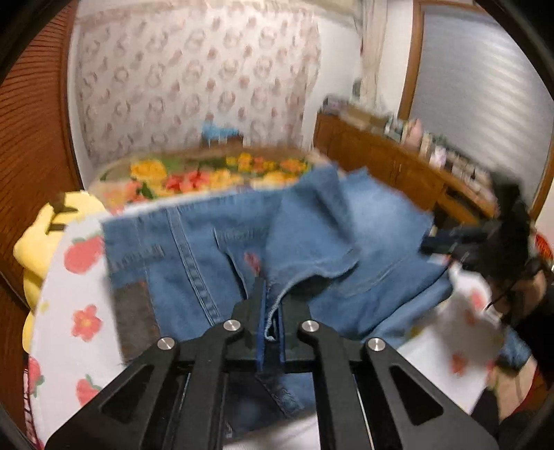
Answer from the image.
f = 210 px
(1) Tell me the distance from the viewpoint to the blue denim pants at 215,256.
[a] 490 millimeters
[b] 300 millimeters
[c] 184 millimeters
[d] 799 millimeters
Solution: c
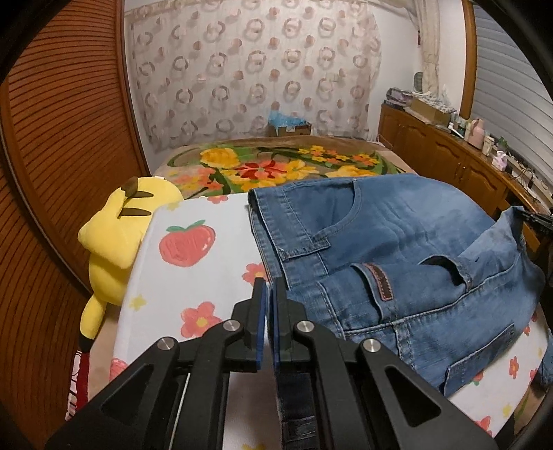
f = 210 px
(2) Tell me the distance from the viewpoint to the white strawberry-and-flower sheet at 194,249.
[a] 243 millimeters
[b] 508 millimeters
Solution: a
